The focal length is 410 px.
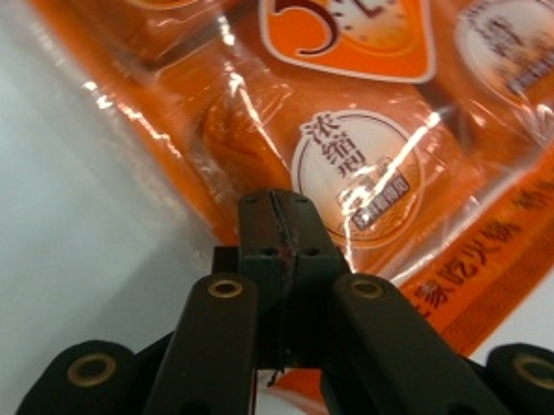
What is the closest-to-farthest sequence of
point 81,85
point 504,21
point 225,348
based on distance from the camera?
point 225,348, point 81,85, point 504,21

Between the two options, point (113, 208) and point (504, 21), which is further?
point (504, 21)

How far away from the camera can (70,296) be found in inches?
4.10

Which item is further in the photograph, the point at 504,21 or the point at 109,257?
the point at 504,21

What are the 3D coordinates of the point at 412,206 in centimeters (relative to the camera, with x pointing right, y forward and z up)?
(3.6, 11.3, 0.0)

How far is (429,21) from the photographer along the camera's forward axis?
14.0 centimetres

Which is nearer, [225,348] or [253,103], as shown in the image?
[225,348]

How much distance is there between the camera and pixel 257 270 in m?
0.078

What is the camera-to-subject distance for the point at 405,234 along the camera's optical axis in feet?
0.361

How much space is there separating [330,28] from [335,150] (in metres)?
0.042

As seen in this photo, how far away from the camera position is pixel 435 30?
0.140m

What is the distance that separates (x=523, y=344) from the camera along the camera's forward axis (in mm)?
66

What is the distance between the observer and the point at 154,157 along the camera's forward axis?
9.8cm

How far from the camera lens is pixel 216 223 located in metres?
0.098

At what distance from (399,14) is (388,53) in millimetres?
17

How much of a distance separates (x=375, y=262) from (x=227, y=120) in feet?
0.171

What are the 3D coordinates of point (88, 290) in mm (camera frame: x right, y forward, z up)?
(-51, 106, -23)

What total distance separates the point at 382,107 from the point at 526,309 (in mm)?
78

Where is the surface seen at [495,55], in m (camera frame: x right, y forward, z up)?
(0.073, 0.146, 0.052)

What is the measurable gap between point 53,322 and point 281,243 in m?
0.067

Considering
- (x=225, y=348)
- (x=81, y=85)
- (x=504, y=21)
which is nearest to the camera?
(x=225, y=348)

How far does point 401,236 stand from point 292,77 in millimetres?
52

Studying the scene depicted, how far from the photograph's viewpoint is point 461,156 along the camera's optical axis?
4.93 inches
